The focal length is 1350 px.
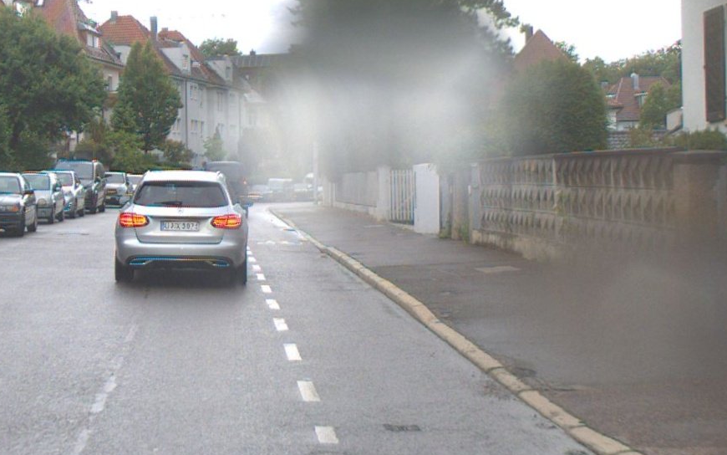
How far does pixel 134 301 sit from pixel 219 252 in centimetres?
120

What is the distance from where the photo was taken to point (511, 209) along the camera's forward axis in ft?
72.0

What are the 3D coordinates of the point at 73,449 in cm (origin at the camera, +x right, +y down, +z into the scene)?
(-160, 117, 742)

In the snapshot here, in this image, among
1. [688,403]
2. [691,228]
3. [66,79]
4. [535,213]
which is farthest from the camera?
[66,79]

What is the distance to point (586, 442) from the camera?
7.86 m

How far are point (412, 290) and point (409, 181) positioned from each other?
22.4 metres

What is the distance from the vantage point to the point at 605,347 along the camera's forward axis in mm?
11176

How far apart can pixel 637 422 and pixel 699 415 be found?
1.17 ft

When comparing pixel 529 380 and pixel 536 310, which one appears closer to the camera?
pixel 529 380

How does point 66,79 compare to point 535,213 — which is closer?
point 535,213

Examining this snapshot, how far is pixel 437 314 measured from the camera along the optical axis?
14.0m

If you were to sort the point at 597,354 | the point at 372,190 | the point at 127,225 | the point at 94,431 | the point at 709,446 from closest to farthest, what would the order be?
the point at 709,446 → the point at 94,431 → the point at 597,354 → the point at 127,225 → the point at 372,190

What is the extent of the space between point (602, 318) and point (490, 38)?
3580cm

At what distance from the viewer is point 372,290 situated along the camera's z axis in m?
17.3

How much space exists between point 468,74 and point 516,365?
3514cm

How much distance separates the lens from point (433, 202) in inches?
1236

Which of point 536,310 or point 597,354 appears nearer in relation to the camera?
point 597,354

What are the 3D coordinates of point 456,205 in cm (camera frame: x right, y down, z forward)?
(183, -42, 2698)

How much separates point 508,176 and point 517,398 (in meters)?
12.6

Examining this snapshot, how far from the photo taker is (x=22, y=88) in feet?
202

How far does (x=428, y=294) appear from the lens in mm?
15601

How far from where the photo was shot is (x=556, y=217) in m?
18.9

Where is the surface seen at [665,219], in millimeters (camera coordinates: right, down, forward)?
(3119, -86, 14361)
